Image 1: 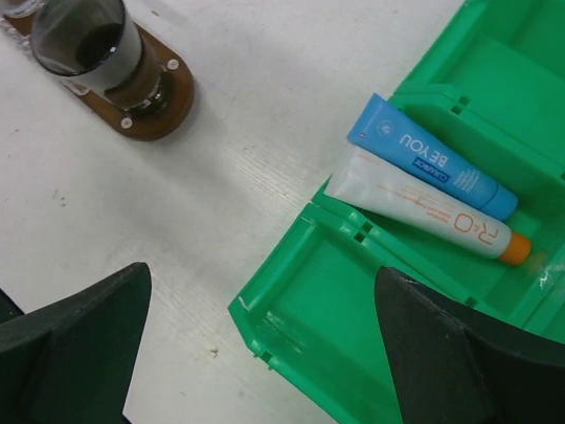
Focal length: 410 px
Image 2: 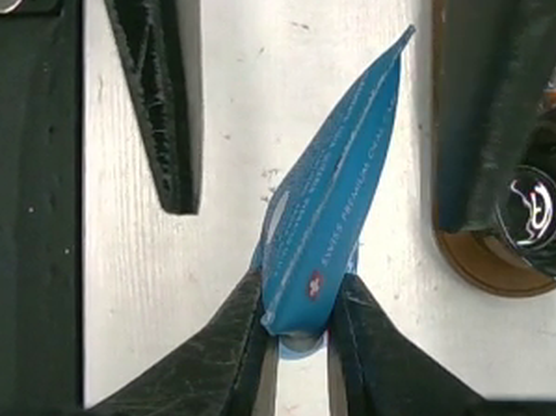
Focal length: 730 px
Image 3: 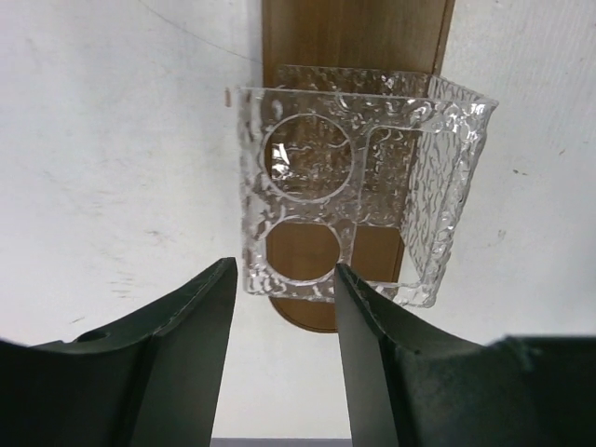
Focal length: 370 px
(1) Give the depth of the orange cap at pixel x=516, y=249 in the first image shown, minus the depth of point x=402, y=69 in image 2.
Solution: -13.0 centimeters.
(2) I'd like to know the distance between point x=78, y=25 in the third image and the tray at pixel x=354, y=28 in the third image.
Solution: ~16.6 centimeters.
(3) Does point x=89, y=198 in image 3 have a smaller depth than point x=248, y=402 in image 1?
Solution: Yes.
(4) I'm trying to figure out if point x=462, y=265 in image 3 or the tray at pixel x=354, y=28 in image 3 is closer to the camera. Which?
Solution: The tray at pixel x=354, y=28 in image 3.
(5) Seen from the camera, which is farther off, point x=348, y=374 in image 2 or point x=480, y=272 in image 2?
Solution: Point x=480, y=272 in image 2.
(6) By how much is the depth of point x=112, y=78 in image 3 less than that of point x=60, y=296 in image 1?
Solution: 18.8 centimeters.
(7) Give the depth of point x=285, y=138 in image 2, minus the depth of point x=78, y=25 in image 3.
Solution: 24.6 centimeters.
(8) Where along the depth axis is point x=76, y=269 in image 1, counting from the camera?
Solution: ~42.5 centimeters.
